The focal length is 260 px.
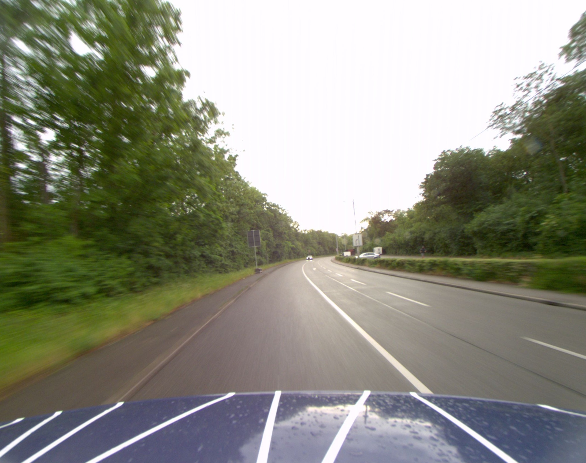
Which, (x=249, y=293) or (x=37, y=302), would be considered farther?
(x=249, y=293)

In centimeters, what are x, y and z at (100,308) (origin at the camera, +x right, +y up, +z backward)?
(-610, -240, -774)

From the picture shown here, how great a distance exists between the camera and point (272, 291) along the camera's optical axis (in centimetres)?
1241

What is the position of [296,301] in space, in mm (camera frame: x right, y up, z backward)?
(75, -2637, -9649)

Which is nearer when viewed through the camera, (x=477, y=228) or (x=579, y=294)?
(x=579, y=294)

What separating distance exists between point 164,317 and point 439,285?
39.2 ft

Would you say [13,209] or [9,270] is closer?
[9,270]

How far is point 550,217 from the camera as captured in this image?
21.6m

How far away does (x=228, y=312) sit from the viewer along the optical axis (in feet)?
25.8

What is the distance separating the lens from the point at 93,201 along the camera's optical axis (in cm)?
921

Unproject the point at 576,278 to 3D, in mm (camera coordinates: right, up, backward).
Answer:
(8416, -1433, -8257)

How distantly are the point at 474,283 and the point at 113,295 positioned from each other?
1489 cm

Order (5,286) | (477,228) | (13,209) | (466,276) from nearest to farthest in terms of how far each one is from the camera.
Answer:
(5,286), (13,209), (466,276), (477,228)

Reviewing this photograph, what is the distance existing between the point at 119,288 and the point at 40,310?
8.88ft

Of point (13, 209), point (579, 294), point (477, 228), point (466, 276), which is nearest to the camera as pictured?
point (579, 294)

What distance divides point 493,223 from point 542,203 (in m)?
4.30

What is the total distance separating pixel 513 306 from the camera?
785 centimetres

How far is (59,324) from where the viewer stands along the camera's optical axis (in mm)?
6227

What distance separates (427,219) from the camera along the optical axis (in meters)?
61.1

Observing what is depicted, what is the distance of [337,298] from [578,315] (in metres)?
6.25

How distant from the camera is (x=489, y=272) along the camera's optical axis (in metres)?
11.7

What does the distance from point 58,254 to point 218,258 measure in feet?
43.8

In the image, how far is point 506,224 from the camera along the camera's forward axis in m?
27.0
